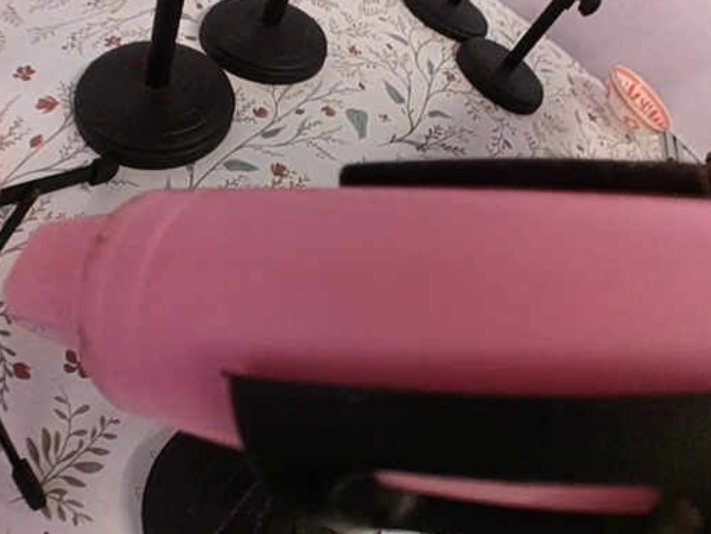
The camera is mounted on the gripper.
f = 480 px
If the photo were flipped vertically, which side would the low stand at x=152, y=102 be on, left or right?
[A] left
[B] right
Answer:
A
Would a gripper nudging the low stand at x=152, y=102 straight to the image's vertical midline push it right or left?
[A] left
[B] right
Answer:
B
